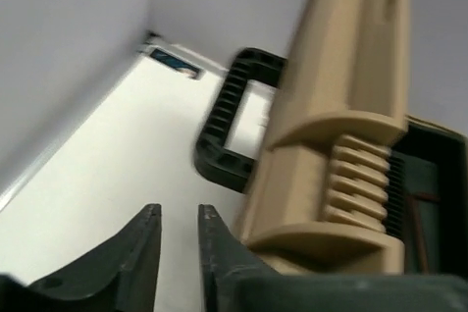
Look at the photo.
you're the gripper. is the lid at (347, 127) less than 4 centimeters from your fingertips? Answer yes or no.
No.
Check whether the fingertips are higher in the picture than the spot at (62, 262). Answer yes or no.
Yes.
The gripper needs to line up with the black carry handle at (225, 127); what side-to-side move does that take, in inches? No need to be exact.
1 to the right
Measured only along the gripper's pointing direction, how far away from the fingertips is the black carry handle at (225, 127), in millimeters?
128
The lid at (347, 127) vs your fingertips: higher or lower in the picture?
Higher.
